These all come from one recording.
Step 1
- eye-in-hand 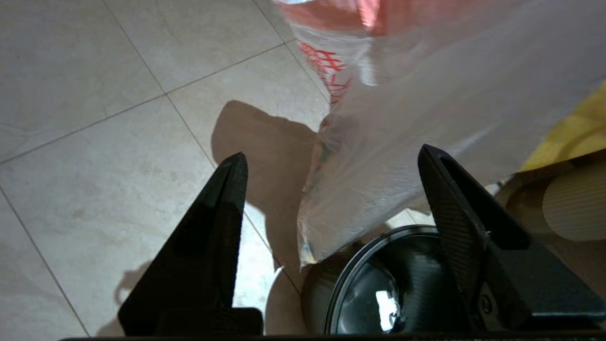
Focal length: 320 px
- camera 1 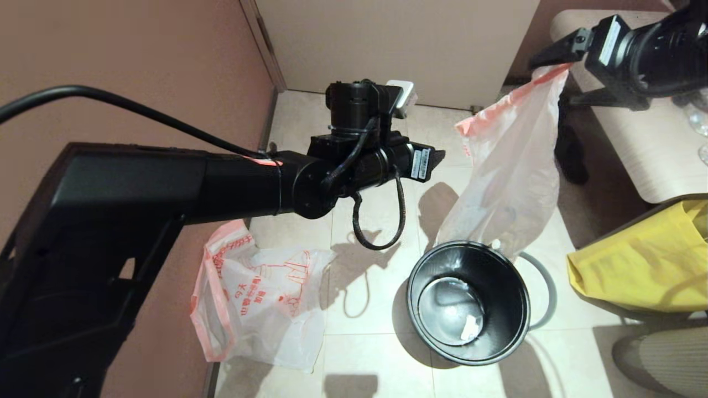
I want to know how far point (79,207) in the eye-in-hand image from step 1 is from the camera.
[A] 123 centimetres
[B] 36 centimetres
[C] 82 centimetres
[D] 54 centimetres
D

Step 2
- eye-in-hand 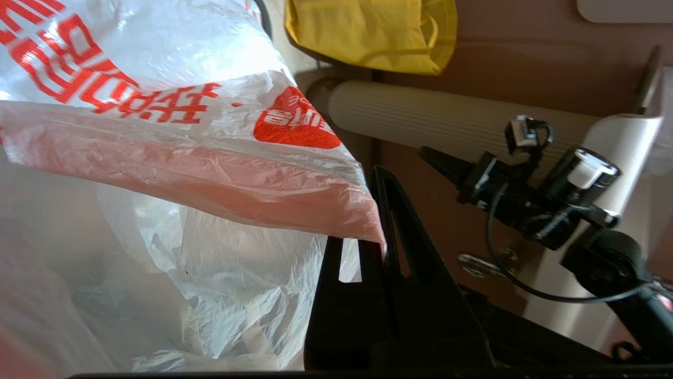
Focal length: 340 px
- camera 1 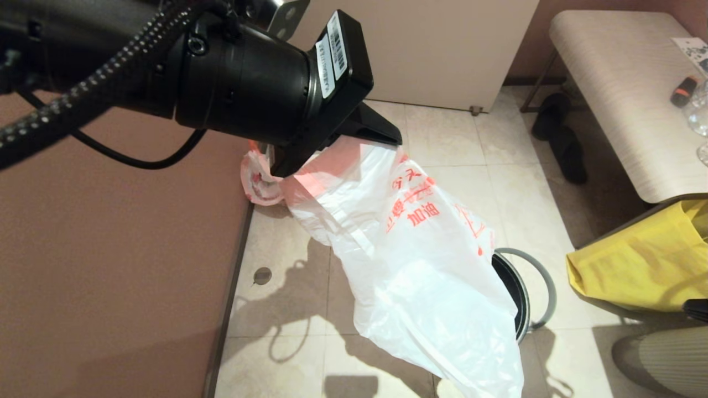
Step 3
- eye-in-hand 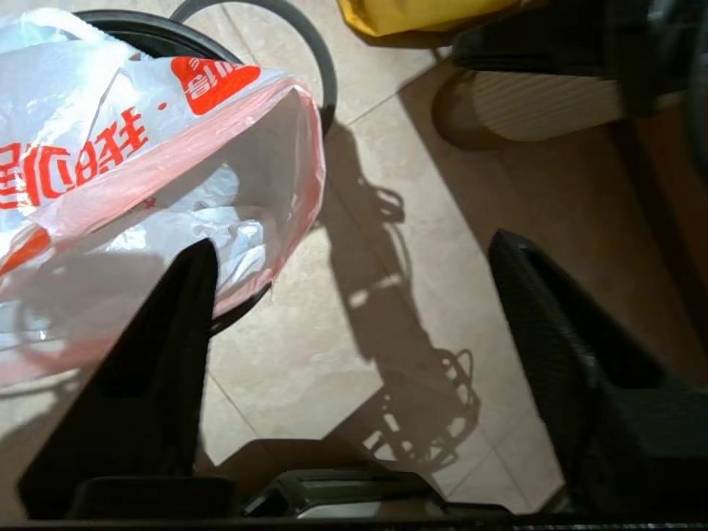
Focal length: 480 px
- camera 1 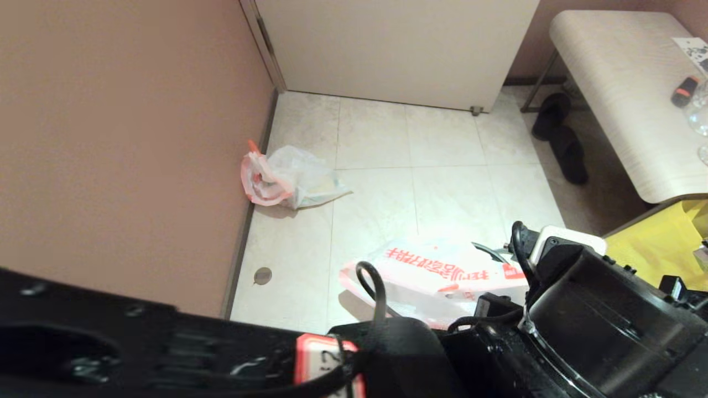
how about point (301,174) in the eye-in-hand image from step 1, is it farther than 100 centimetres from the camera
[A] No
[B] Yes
A

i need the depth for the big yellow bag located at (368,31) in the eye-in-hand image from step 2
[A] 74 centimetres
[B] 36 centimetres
A

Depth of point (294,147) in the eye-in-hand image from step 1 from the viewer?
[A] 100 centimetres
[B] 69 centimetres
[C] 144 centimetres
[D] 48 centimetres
B

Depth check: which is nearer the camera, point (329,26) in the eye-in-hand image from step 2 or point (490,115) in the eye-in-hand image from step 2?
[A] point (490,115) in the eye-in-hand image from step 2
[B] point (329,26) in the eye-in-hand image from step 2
A

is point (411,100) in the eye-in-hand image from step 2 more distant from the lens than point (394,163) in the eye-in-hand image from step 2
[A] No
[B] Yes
A

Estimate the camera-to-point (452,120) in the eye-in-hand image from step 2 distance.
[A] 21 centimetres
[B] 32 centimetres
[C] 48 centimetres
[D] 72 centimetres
D

